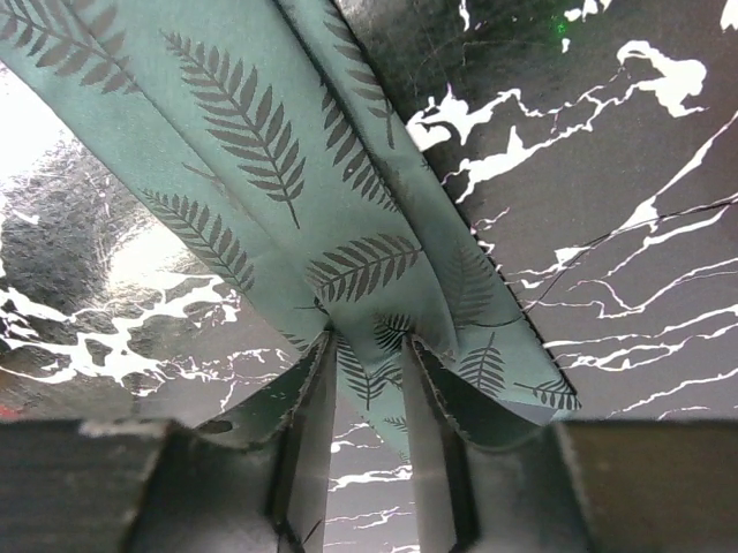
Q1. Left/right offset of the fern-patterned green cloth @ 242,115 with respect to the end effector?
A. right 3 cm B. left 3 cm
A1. B

